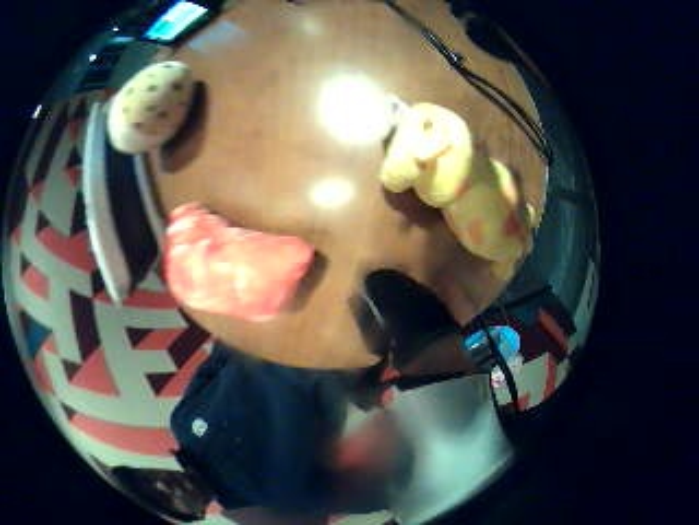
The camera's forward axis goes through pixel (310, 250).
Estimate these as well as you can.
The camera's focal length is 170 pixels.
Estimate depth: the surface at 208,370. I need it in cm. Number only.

40.1

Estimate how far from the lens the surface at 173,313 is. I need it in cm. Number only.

137.3

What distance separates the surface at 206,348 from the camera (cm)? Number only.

117.3

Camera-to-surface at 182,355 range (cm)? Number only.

103.7

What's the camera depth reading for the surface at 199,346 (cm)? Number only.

117.1

